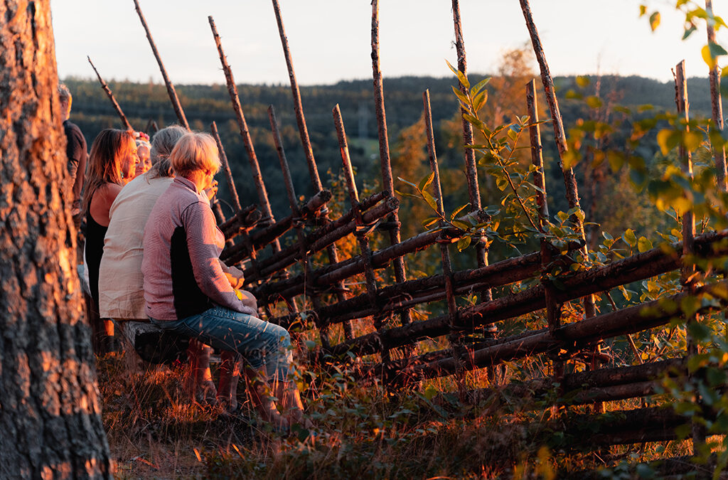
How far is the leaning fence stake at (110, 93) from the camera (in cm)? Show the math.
Opposite edges: (86, 56), (131, 132)
Actual size ≈ 44.4 cm
Size in the image = √((131 − 86)² + (132 − 56)²) = 88 px
Focal length ≈ 1690 px
Distance from the camera = focal length × actual size / size in the image = 1690 × 44.4 / 88 = 852.7 cm
